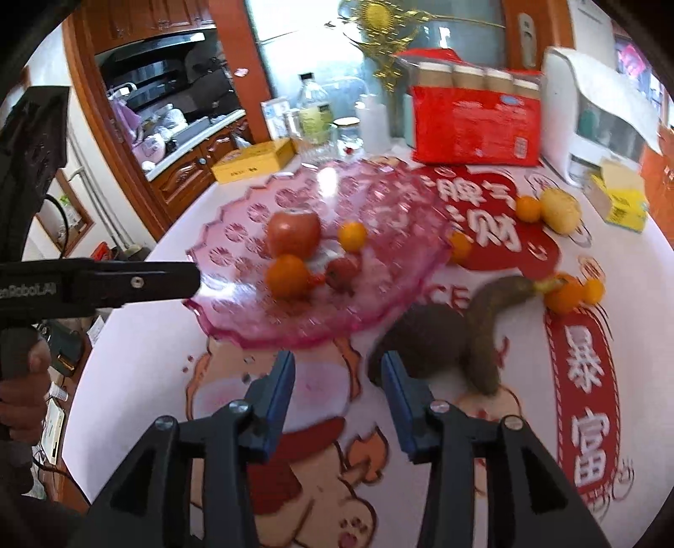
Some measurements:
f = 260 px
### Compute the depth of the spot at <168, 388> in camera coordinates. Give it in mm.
The range from the camera to the spot at <168, 388> is 227 mm.

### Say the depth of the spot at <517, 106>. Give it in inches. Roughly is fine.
The spot at <517, 106> lies at roughly 11 in from the camera.

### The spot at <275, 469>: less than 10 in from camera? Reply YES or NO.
YES

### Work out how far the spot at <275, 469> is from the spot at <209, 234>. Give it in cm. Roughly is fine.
Between the spot at <275, 469> and the spot at <209, 234>, the distance is 26 cm.

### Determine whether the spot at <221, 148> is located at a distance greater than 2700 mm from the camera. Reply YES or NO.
NO

